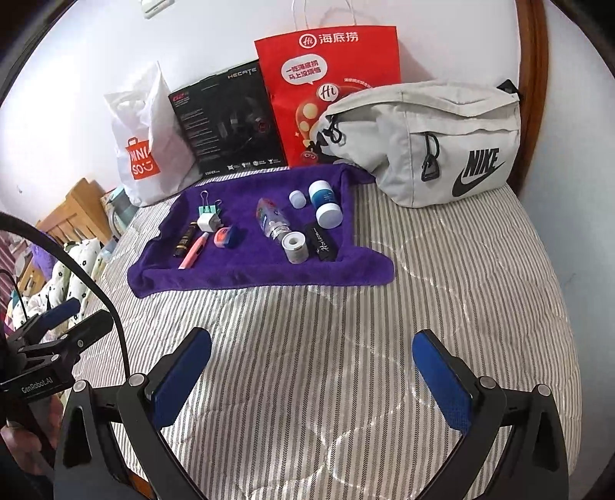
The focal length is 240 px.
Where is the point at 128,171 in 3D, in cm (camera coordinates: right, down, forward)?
(-44.1, -21.4, 40.9)

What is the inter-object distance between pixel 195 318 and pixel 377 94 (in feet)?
1.233

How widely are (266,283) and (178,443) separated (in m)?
0.240

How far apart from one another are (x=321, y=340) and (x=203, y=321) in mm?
158

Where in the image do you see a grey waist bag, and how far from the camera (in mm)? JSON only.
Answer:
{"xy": [423, 142], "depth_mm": 253}

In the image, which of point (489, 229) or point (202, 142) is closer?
point (489, 229)

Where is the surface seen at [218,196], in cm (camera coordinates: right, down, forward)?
(-18.3, -12.6, 42.3)

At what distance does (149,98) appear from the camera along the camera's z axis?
1.064 feet

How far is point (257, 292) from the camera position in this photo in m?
0.296

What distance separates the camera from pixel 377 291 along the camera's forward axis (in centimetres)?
27.0

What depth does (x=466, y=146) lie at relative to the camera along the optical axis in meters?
0.256

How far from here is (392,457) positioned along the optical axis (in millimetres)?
157

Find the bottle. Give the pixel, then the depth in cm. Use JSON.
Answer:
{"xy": [275, 223], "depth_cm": 31.4}

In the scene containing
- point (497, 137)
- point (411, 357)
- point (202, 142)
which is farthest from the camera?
point (202, 142)

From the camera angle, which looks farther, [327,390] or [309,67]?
[309,67]

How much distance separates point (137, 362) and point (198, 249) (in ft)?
0.685

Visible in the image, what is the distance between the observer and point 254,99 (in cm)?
34.9

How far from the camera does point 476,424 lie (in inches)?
1.79

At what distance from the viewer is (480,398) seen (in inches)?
2.19
